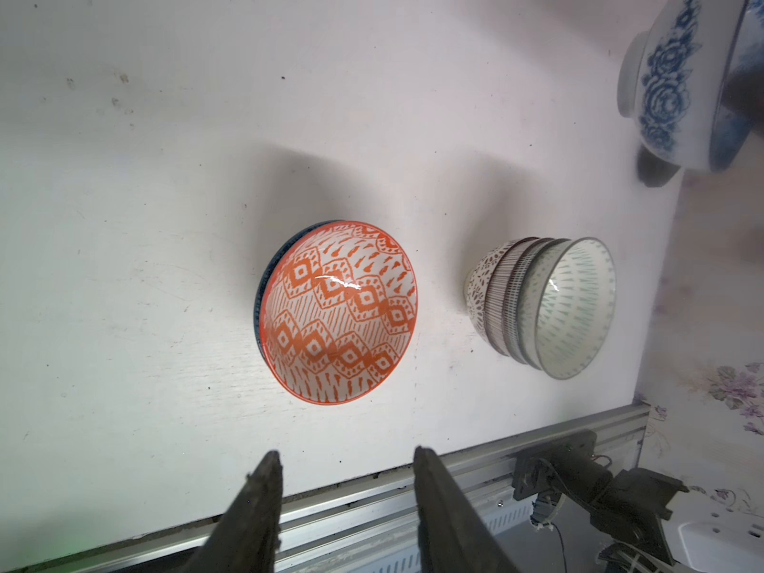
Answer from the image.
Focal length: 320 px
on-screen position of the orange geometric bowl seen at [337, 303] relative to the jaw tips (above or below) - above
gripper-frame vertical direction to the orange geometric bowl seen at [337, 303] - down
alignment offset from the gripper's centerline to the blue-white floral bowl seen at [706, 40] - right: 17.2 cm, then up: 11.6 cm
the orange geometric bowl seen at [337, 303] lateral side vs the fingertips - left
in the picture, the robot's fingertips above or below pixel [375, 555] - above
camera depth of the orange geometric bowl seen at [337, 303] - 26.6 cm
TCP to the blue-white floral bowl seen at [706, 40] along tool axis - 12.6 cm
